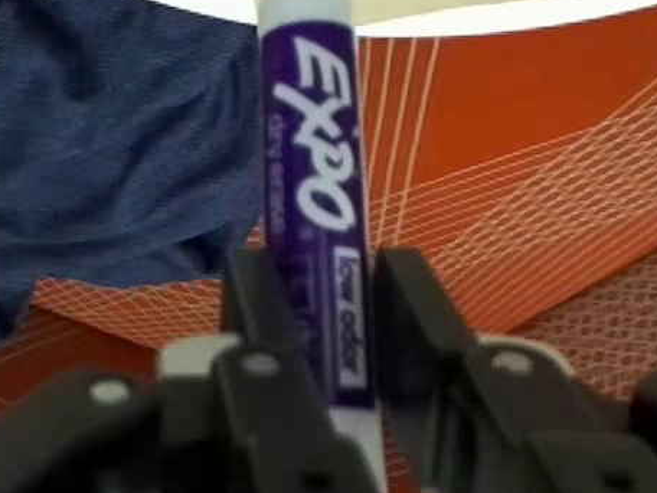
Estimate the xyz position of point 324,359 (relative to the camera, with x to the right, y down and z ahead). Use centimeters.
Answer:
(-0.1, 1.7, 16.0)

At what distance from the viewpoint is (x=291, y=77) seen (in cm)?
17.8

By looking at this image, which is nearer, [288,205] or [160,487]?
[160,487]

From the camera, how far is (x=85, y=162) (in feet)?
2.600

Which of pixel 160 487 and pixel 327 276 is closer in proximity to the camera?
pixel 160 487

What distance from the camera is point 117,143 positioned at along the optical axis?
78.9cm

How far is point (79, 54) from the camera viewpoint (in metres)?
0.732

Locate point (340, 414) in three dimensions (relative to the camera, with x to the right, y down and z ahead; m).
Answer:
(0.001, 0.024, 0.158)

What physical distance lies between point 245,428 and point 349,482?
15 millimetres

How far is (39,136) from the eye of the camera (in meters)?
0.759

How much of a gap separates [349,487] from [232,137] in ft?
2.363

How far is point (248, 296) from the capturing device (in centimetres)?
15.3

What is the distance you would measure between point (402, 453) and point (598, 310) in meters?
0.962

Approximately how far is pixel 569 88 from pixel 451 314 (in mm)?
771

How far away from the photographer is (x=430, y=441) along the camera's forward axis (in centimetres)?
14.0

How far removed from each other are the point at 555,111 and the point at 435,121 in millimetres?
97

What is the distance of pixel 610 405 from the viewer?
0.134 metres

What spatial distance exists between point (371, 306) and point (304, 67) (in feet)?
0.139

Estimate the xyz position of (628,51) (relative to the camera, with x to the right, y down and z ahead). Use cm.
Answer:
(22.5, -15.1, 86.4)

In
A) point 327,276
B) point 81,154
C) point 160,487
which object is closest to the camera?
point 160,487

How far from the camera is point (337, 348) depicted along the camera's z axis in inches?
6.34

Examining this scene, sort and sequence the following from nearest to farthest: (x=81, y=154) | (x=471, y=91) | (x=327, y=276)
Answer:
(x=327, y=276)
(x=81, y=154)
(x=471, y=91)

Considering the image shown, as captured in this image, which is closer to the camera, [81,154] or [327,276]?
[327,276]
